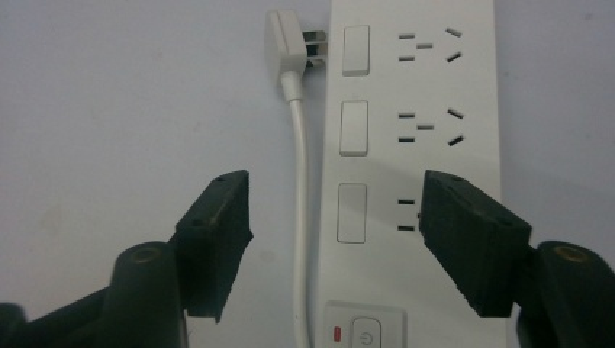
> Need depth of the white plug at pixel (289, 39) from the camera. (Unit: centimeters) Round it. Digits only.
17
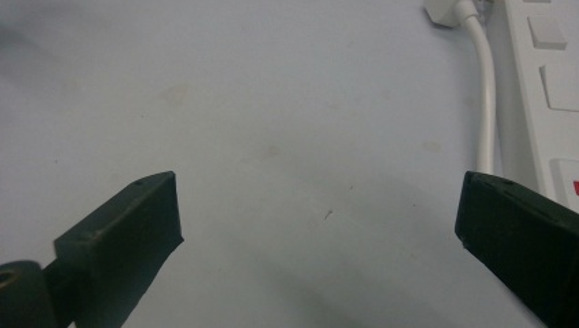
> Need depth of pixel (430, 99) from the camera. (Unit: centimeters) Round it. Digits only.
18
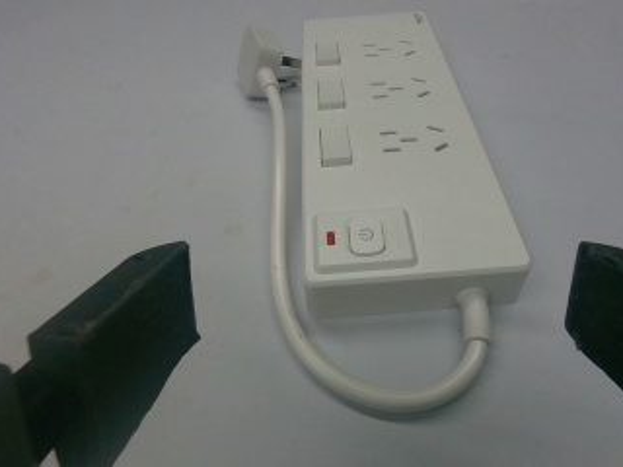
> Need depth of the plug at pixel (254, 61) from the camera. (Unit: centimeters) Round it. Digits only.
26
